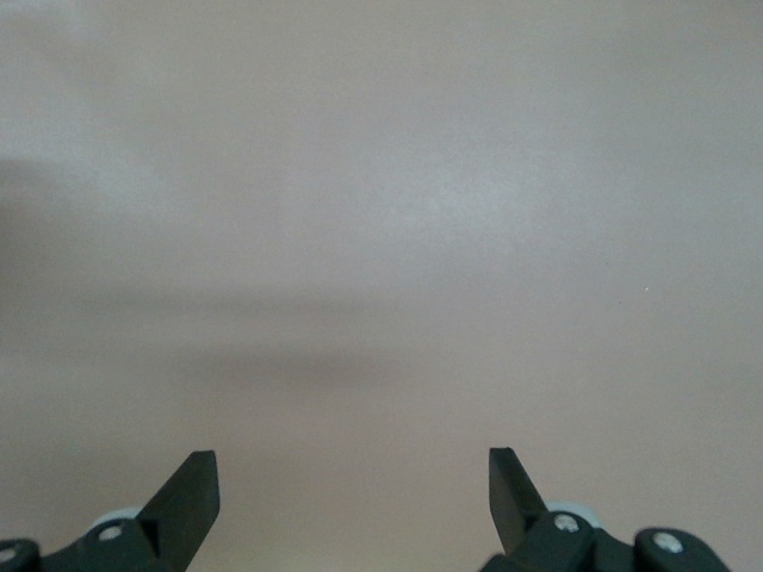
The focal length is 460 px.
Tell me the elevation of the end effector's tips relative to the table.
472 mm
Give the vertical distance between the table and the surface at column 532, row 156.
0 mm
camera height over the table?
628 mm
